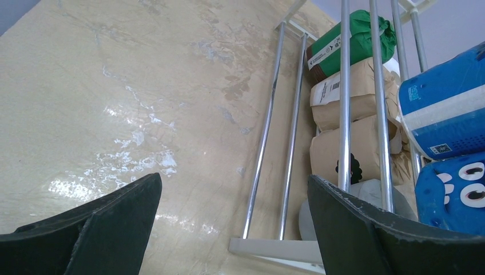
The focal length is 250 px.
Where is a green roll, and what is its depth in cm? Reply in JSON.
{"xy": [324, 50], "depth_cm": 45.7}
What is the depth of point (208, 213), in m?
0.34
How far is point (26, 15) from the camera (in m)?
0.30
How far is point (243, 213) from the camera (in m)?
0.36
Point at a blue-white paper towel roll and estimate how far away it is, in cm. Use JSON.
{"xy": [441, 95], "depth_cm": 24.5}
